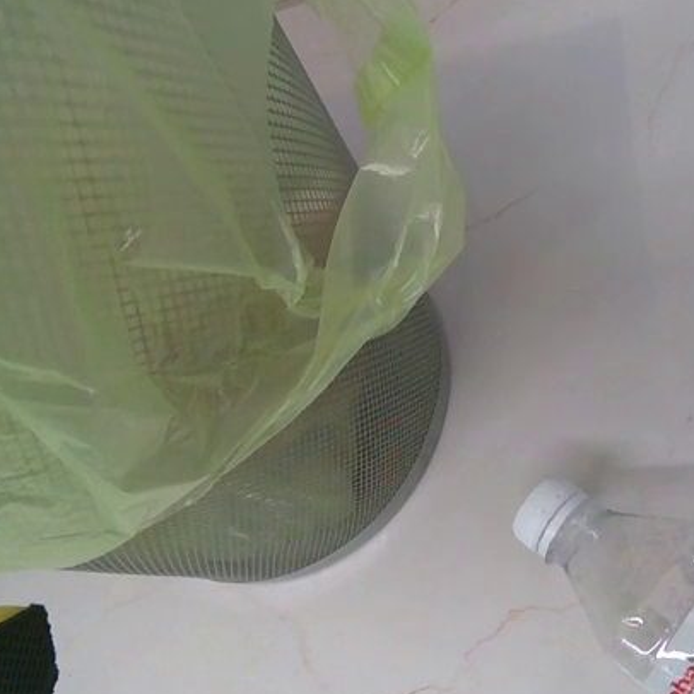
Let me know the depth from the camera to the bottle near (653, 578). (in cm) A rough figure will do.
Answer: 23 centimetres.
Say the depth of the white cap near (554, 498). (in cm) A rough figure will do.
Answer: 27 centimetres.
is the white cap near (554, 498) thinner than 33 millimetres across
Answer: Yes.
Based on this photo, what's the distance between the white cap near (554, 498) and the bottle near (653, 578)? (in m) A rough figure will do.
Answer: 0.05 metres.
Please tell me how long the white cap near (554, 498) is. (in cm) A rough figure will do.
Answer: 3 centimetres.
